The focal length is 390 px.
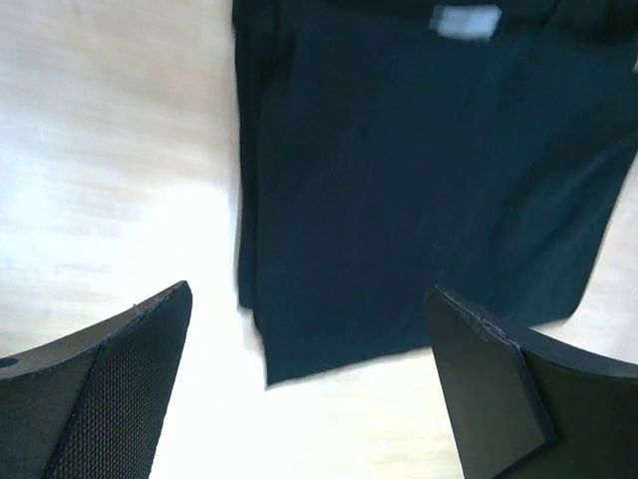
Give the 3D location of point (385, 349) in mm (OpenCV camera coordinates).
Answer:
(49, 81, 294)

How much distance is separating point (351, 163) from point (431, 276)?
0.11 meters

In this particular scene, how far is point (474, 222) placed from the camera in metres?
0.28

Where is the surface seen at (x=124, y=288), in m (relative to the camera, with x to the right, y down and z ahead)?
(-0.117, 0.028, 0.232)

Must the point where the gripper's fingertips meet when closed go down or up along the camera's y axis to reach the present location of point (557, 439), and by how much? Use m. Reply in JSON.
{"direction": "down", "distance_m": 0.018}

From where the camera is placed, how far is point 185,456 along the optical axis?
297 millimetres

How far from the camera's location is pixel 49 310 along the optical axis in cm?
22.3

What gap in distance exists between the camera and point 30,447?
2.53 inches

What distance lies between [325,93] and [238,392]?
8.51 inches

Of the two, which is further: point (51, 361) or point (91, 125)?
point (91, 125)

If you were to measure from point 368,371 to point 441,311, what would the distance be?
8.08 inches

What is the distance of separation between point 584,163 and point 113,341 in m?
0.32

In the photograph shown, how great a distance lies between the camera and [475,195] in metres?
0.27

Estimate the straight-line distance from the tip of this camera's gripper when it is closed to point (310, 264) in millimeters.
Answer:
104

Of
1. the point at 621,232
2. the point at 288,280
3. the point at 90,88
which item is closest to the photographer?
the point at 90,88

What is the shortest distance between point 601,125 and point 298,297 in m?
0.25

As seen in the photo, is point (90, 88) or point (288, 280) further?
point (288, 280)

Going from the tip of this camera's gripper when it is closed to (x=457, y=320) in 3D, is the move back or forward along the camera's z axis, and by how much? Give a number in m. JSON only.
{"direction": "back", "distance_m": 0.031}

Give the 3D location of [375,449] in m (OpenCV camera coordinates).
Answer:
(0.052, 0.195, 0.365)

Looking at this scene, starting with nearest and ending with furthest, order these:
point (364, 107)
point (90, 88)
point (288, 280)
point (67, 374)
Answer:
point (67, 374), point (90, 88), point (364, 107), point (288, 280)

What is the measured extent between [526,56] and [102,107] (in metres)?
0.25

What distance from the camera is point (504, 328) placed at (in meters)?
0.10

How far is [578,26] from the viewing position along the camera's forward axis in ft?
0.81

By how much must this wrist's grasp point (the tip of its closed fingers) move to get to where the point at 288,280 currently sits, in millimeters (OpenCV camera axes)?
(-17, 7, 102)

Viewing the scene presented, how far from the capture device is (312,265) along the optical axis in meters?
0.25

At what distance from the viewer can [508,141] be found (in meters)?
0.26
